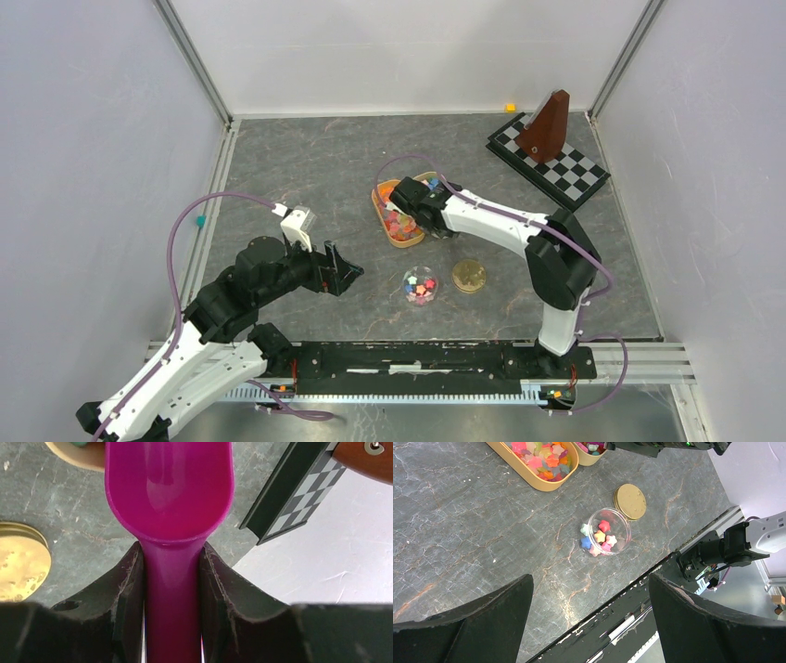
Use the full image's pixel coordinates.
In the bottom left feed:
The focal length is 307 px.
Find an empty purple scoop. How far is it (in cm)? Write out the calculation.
Pixel: (170, 455)
Edge pixels: (113, 511), (228, 511)
Size in the image = 228 - 113 = 115 px
Actual size ~ 5.0 cm
Depth = focal length * actual size / size in the image = 307 * 5.0 / 115 = 13.3 cm
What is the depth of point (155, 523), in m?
0.133
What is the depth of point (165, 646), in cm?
12.1
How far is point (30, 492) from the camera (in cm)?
19.1
